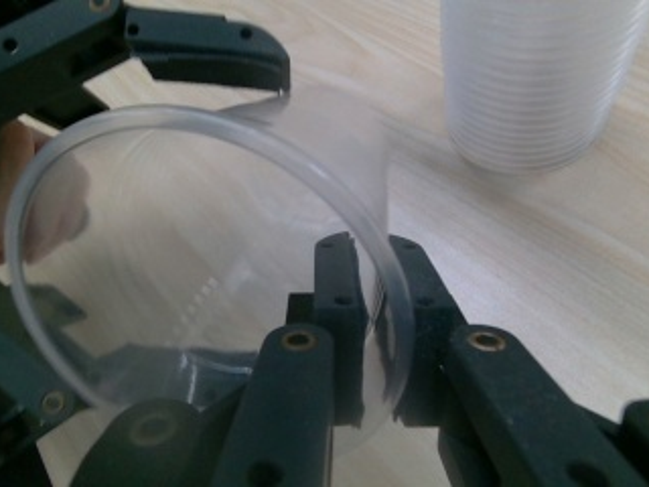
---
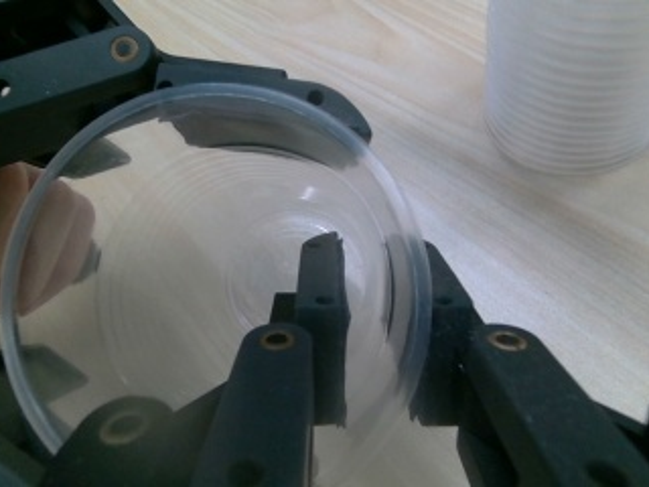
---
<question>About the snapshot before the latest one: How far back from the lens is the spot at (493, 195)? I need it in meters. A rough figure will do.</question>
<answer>0.19</answer>
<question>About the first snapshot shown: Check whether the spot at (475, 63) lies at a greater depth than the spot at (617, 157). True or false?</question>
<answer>false</answer>
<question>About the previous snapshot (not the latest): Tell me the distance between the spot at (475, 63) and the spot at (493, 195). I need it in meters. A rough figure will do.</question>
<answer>0.06</answer>
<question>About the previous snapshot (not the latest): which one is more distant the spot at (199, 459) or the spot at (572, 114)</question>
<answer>spot at (572, 114)</answer>
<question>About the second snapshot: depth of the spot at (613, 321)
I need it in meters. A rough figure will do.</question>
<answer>0.15</answer>
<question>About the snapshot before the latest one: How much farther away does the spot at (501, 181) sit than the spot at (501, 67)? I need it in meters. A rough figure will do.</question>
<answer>0.04</answer>
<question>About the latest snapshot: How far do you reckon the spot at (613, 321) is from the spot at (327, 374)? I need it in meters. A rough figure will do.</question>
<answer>0.12</answer>
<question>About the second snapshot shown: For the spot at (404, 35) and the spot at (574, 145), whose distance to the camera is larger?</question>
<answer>spot at (404, 35)</answer>
